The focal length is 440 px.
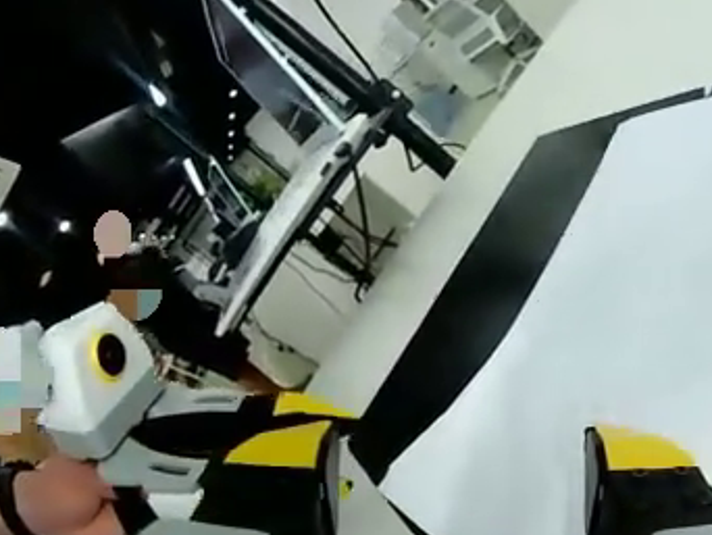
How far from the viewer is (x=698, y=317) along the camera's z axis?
13.1 centimetres

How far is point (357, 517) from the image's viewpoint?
0.837ft

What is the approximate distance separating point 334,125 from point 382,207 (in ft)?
4.841

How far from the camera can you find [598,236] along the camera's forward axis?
21.9cm

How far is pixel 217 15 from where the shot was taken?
0.428m

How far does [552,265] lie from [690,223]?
0.092m

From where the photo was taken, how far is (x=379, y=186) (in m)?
1.854

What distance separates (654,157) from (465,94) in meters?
3.543

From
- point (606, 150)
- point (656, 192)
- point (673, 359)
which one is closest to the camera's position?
point (673, 359)

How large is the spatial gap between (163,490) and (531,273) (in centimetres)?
24.2

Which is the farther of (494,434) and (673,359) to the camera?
(494,434)

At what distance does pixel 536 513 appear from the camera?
0.145 meters

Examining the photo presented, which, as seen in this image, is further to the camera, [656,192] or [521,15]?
[521,15]

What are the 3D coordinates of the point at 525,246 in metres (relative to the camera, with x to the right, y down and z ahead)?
(0.114, -0.014, 0.283)

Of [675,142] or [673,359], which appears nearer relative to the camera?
[673,359]

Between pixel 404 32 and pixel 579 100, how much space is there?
3597 millimetres

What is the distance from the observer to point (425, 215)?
1.649 feet

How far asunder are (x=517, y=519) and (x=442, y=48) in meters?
3.545

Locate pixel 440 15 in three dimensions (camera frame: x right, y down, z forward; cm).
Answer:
(55.5, -189.3, 288.4)

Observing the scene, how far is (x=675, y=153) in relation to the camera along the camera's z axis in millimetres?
194

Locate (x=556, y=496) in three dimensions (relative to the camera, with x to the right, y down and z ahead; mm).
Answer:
(73, 92, 142)

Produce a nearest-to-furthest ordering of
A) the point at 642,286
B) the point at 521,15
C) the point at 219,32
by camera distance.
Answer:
the point at 642,286 < the point at 219,32 < the point at 521,15

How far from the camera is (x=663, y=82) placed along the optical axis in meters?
0.246
